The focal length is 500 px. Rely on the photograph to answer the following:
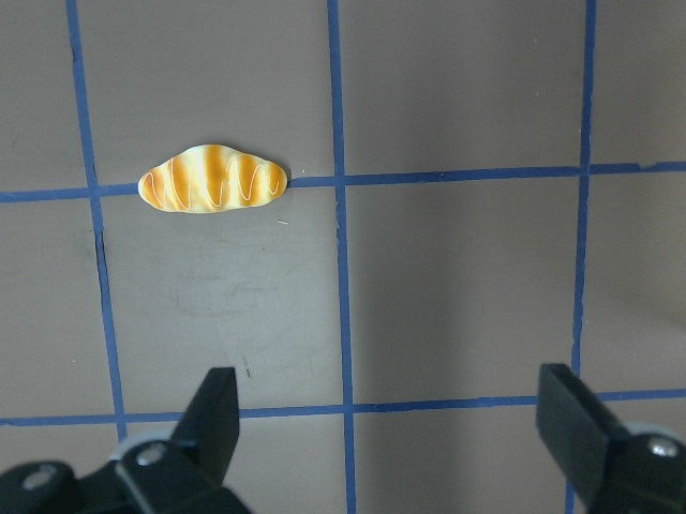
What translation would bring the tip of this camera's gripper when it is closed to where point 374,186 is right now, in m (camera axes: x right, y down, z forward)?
(0.010, -0.104, 0.323)

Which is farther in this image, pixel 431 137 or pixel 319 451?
pixel 319 451

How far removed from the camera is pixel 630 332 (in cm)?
51.2

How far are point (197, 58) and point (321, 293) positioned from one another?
0.25m

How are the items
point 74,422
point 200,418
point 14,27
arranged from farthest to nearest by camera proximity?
point 74,422
point 14,27
point 200,418

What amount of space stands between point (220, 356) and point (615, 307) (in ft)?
1.32

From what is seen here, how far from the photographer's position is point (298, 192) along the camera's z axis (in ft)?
1.58

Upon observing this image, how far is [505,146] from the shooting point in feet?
1.57

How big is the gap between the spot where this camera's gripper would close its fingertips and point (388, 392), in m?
0.38

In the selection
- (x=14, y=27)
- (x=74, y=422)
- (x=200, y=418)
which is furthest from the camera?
(x=74, y=422)

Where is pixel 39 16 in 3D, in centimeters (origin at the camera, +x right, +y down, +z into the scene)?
(-28.3, -21.6, 45.0)

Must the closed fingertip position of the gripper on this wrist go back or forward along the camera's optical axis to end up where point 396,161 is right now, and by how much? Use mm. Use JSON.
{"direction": "forward", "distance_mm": 319}

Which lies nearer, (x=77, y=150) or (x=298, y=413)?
(x=77, y=150)

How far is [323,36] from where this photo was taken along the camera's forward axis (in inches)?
18.00

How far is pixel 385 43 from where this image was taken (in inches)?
18.08

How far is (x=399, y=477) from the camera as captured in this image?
0.54 metres

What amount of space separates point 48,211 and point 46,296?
85 millimetres

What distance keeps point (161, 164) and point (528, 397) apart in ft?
1.43

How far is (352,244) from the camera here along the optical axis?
49.2 centimetres

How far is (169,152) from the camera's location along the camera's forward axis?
18.64 inches

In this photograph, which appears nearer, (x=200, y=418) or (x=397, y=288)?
(x=200, y=418)

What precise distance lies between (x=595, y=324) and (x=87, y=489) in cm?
51.1

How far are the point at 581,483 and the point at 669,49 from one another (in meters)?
0.49

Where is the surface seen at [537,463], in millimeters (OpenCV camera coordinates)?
(198, 223, 535)

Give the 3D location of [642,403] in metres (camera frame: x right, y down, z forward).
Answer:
(0.306, 0.156, 0.526)

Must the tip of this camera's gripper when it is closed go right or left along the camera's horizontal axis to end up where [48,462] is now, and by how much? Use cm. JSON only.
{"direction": "left", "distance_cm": 6.9}

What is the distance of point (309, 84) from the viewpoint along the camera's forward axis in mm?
464
